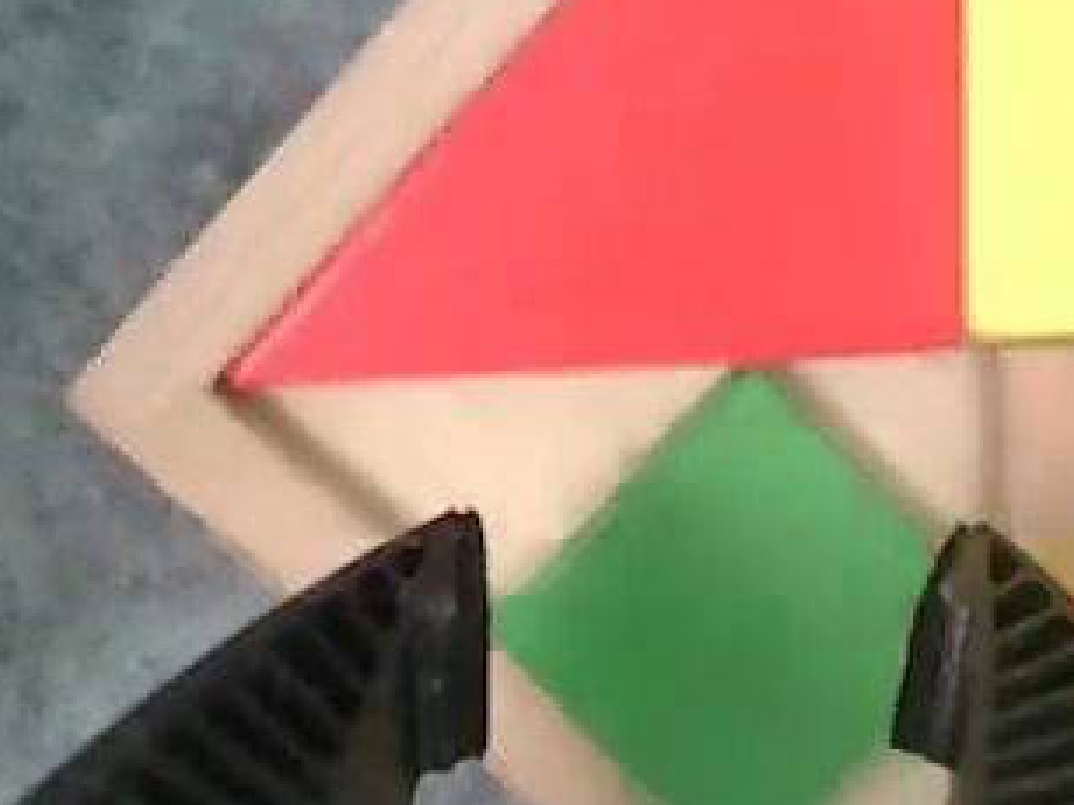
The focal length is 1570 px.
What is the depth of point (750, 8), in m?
0.143
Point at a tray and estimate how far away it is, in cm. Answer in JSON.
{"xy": [197, 414], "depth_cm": 14.9}
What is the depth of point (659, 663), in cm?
15.3
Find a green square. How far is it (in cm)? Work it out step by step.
Location: (736, 649)
Edge pixels: (612, 762), (887, 487)
Apparent size = sqrt((887 - 612)**2 + (762 - 487)**2) = 389 px
True size ~ 3.8 cm
Distance = focal length * true size / apparent size = 1570 * 3.8 / 389 = 15.3 cm
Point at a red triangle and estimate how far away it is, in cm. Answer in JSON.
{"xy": [739, 106], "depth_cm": 14.4}
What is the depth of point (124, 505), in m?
0.158
